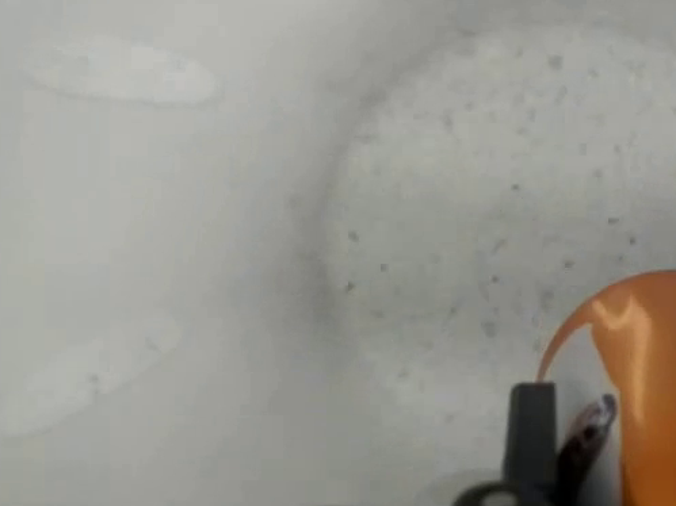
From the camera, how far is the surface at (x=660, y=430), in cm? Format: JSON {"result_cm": 13.0}
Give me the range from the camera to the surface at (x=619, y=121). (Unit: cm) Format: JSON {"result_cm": 21.3}
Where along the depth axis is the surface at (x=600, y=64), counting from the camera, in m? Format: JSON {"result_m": 0.210}
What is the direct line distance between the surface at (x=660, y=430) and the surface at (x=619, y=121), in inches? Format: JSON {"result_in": 3.9}
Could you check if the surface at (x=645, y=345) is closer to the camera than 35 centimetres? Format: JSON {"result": true}
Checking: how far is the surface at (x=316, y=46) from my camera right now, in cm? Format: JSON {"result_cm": 21.0}
